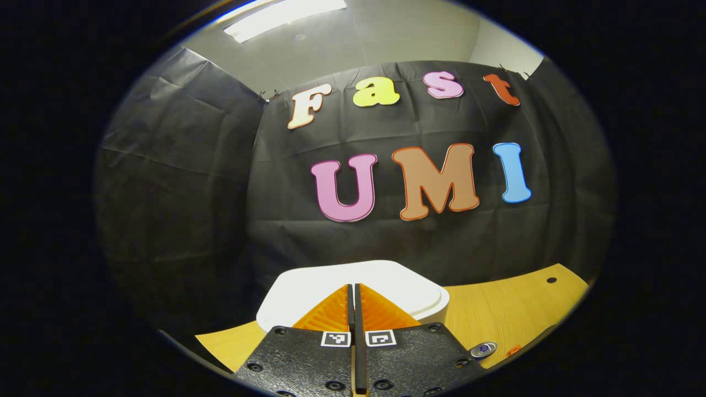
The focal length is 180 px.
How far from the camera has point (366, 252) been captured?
67.4 centimetres

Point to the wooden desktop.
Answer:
[513, 309]

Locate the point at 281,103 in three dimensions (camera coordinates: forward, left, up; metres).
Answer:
(0.864, 0.450, 0.686)

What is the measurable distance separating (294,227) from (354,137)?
533 mm

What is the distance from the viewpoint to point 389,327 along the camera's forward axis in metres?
0.075

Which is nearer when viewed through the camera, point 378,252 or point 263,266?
point 378,252

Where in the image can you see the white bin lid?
(396, 281)

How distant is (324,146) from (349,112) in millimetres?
223

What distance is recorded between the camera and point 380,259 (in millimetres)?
659

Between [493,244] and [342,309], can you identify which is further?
[493,244]

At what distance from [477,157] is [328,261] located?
0.802 meters

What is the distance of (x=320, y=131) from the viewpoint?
2.457ft

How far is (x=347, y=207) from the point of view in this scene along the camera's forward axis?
698 mm

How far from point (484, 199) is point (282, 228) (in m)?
0.909

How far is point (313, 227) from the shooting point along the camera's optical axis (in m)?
0.749

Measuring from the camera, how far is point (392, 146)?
638 mm

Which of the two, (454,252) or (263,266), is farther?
(263,266)

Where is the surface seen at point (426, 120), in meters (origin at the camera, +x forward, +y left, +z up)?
(0.605, -0.300, 0.373)

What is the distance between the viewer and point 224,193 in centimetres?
65.1
